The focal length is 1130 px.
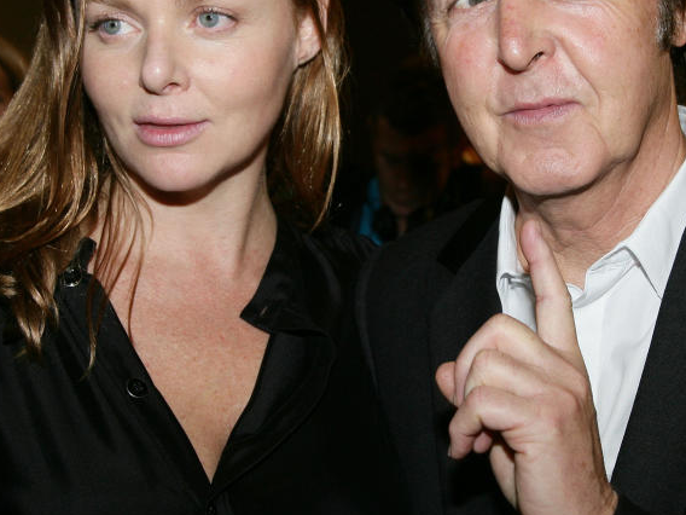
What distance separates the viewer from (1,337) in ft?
4.83

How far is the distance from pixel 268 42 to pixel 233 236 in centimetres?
31

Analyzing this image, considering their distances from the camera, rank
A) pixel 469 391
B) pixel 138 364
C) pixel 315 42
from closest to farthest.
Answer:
pixel 469 391 → pixel 138 364 → pixel 315 42

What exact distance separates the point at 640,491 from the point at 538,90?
0.50 metres

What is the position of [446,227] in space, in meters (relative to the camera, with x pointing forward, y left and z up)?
(1.78, -0.16, 0.05)

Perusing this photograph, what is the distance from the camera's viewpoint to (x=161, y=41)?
1.48 m

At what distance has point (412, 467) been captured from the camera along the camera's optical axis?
5.13 feet

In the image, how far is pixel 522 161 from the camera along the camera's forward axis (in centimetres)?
143

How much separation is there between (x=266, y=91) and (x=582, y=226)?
47 cm

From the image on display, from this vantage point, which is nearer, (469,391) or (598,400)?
(469,391)

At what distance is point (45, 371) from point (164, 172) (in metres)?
0.30

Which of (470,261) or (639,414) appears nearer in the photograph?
(639,414)

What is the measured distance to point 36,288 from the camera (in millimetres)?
1491

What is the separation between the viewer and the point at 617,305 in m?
1.49

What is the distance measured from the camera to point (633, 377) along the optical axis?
4.76 ft

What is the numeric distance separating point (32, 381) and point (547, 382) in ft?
2.21

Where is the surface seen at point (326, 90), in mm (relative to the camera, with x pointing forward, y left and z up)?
(1862, 27, 277)

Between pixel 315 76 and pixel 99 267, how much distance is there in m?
0.51

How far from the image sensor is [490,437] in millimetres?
1218

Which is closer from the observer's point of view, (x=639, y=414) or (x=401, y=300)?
(x=639, y=414)

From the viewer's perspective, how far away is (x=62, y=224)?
1580 millimetres

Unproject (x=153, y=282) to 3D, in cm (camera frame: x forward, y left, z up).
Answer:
(162, 27, -4)

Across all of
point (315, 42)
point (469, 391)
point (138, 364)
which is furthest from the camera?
point (315, 42)
